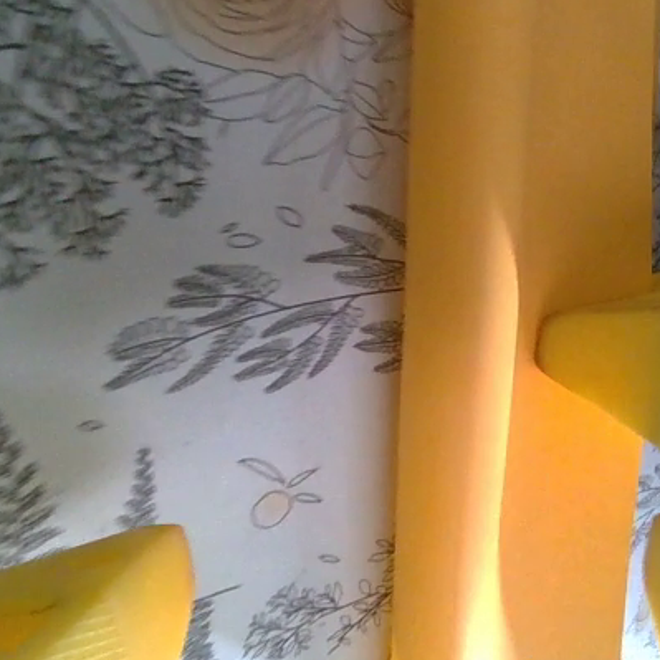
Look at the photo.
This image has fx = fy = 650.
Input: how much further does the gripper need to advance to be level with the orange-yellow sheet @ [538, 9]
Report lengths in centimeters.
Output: 7.7 centimeters.
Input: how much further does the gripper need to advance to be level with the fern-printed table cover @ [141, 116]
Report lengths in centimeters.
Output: 3.4 centimeters.
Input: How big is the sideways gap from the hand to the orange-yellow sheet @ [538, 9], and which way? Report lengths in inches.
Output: Right: 1.0 inches.
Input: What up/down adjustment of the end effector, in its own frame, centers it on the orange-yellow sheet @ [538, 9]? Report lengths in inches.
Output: Up: 2.8 inches.
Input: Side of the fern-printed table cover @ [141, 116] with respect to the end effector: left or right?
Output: Left.
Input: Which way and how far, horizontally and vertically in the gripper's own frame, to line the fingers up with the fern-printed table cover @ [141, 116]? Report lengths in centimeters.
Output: Left: 4.3 centimeters; up: 5.6 centimeters.
